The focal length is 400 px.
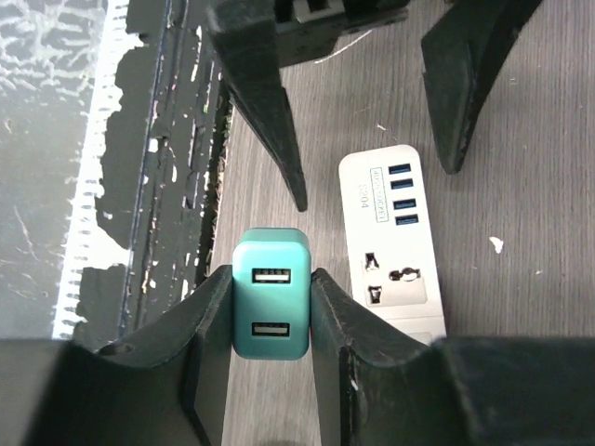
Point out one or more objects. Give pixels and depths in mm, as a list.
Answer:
- teal plug [271, 293]: 129 mm

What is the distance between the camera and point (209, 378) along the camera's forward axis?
0.308ft

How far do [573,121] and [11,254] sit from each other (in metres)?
0.445

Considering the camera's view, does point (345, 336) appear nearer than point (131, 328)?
Yes

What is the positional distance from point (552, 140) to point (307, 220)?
0.526 feet

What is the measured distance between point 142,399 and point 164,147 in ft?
0.991

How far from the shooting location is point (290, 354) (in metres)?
0.130

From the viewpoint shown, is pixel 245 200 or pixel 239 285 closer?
pixel 239 285

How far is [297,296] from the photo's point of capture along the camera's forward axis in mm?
129

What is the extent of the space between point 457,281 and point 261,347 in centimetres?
16.6

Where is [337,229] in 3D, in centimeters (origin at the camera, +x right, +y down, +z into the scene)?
(2.7, 0.5, 27.8)

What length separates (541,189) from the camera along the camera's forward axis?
24.9 centimetres

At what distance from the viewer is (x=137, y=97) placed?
33.8 cm

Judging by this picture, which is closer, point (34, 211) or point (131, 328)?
point (131, 328)

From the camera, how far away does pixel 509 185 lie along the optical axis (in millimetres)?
254

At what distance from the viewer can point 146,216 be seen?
0.318 metres

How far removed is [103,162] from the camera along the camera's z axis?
0.336 metres

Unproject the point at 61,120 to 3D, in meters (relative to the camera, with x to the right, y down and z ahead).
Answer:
(-0.215, -0.094, 0.356)
